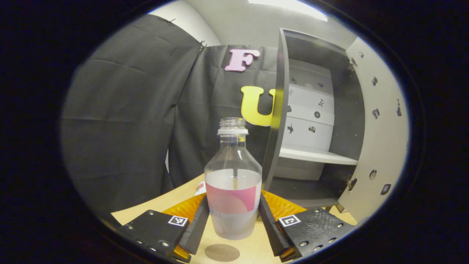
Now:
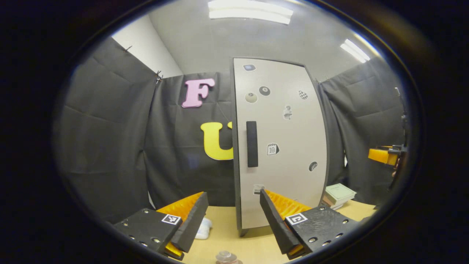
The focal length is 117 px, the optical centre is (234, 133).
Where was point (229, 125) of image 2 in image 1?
[271, 92]
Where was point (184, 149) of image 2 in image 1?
[220, 108]
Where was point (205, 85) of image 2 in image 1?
[250, 55]
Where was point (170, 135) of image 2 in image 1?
[207, 93]
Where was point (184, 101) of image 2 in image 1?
[227, 65]
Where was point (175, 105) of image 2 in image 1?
[218, 68]
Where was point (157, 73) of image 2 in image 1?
[201, 42]
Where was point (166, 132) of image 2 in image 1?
[204, 90]
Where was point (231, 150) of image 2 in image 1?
[269, 116]
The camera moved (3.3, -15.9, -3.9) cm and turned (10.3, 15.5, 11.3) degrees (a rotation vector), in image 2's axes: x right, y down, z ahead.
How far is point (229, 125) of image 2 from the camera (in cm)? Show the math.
In image 1: (271, 92)
Lens distortion: too large to triangulate
Estimated depth ≈ 93.1 cm
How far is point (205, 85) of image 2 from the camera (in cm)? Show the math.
In image 1: (250, 55)
Lens distortion: too large to triangulate
Estimated depth ≈ 103.3 cm
